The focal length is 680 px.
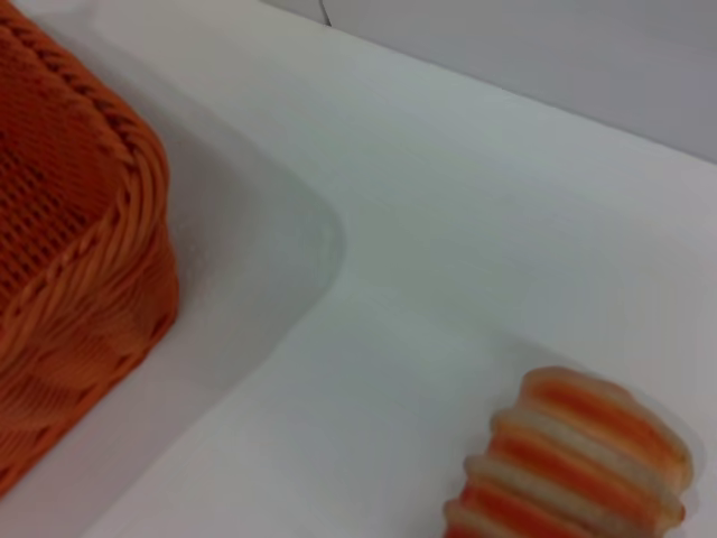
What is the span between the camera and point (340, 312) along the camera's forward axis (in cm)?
29.2

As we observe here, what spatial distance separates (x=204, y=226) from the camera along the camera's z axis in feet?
1.086

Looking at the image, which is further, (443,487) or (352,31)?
(352,31)

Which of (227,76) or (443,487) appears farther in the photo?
(227,76)

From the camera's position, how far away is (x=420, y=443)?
25.6cm

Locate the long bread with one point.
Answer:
(583, 460)

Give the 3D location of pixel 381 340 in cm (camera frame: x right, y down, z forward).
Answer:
(0.6, 2.9, 28.1)

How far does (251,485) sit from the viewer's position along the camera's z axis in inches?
10.34

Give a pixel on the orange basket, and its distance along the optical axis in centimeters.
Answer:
(67, 224), 33.3 centimeters

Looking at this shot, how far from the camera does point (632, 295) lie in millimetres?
268

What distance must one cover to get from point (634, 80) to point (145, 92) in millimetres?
258

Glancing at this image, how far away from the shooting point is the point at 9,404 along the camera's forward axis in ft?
0.759

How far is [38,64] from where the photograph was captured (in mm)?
259

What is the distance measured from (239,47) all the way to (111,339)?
0.203 metres

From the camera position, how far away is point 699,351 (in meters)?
0.253

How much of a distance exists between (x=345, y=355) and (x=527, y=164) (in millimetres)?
120

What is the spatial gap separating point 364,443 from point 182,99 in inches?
8.79

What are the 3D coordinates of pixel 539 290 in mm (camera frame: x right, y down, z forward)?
(71, 8, 277)
